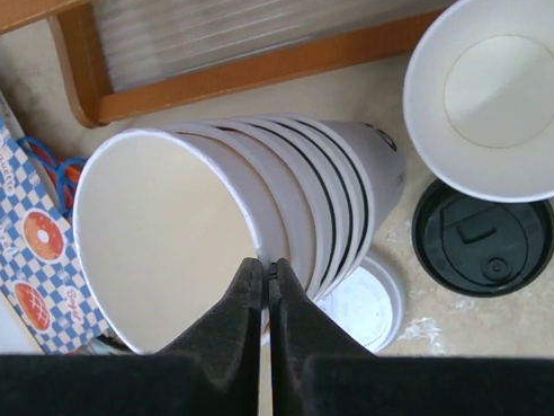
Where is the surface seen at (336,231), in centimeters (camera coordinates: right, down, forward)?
(2.3, 0.9, 19.0)

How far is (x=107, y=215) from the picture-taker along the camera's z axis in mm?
186

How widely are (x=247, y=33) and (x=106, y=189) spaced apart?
22.0 centimetres

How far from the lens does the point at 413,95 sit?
215 mm

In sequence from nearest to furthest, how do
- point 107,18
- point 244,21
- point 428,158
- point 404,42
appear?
point 428,158
point 404,42
point 244,21
point 107,18

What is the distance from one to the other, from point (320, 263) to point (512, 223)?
181mm

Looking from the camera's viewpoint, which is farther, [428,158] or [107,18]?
[107,18]

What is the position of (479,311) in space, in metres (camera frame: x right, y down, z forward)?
(0.144, 0.074, 0.347)

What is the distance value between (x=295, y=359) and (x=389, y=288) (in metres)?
0.284

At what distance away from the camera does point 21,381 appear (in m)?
0.033

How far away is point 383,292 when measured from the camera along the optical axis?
0.345m

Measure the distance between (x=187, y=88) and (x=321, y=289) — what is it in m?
0.224

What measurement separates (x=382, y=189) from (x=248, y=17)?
0.180 m

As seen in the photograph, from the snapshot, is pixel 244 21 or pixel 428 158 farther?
pixel 244 21

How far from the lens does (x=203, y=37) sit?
37.2 centimetres

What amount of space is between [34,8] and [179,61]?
0.159 metres

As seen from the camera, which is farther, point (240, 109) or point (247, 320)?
point (240, 109)

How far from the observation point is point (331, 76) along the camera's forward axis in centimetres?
34.6

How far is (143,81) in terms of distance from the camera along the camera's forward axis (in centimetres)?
39.7

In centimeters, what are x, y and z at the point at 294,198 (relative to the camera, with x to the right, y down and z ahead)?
(0.6, -0.3, 16.6)

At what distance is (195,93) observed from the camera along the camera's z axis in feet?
1.173

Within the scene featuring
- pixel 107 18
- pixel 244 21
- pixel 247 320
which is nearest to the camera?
pixel 247 320

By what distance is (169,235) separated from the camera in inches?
7.93
